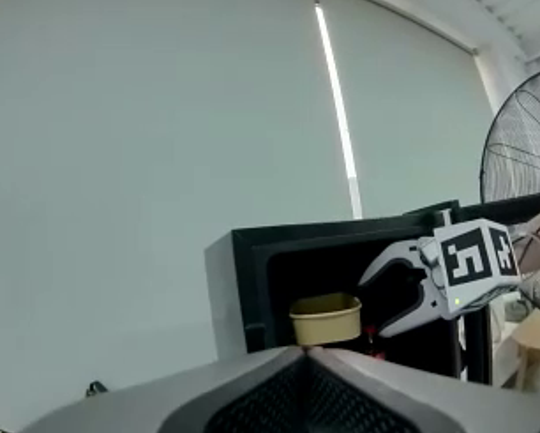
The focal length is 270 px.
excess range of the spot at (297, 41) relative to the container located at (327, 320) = 75.8 centimeters.
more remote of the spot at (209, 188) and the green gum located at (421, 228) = Not visible.
